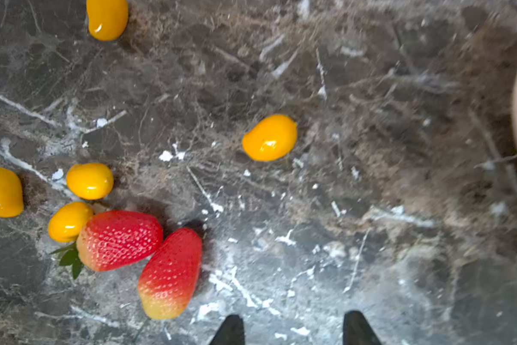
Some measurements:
From the camera's perspective, does the hand sit right or left of the leafy strawberry located at (119,239)?
Right
As the picture shows it, must the red-and-yellow strawberry located at (171,271) be moved right or left so that it lines up with the unmoving gripper?
Right
